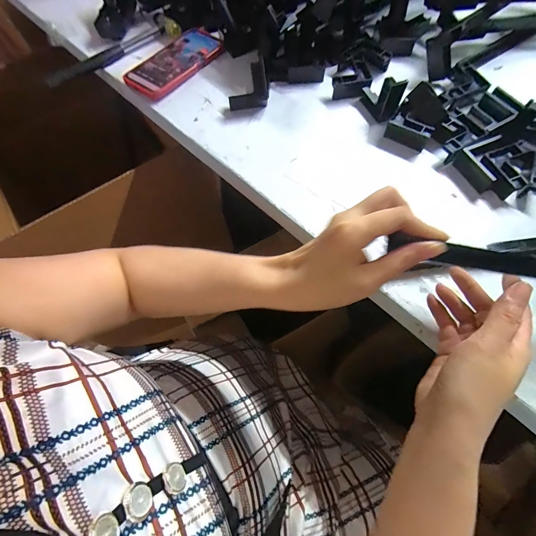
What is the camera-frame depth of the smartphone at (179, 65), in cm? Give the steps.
Edge pixels: (136, 91), (215, 37)
Physical size parallel to the image plane ≈ 15.4 cm
Apparent size = sqrt((215 - 136)^2 + (91 - 37)^2) = 96 px
Focal length ≈ 300 px
Distance from the camera = focal length * physical size / apparent size = 300 * 15.4 / 96 = 48.1 cm
